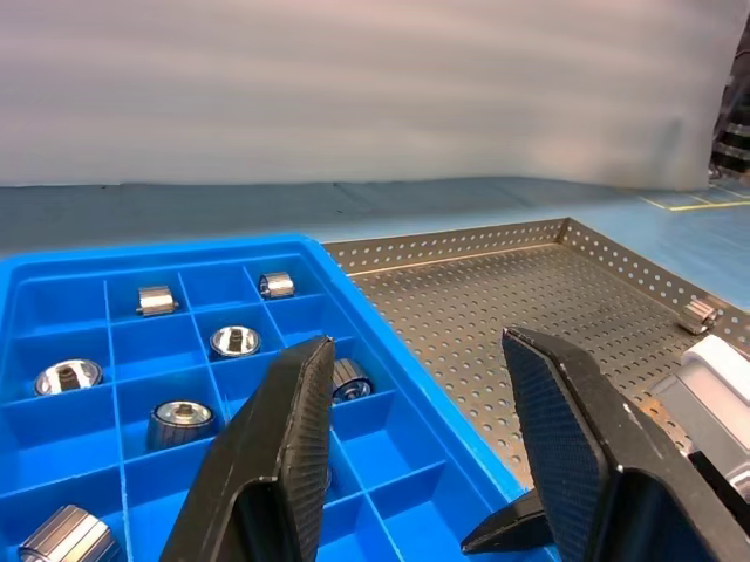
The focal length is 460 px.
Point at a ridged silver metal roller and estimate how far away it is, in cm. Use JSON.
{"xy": [178, 422], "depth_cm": 26.1}
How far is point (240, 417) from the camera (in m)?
0.075
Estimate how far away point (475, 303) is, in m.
0.488
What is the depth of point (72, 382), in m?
0.276
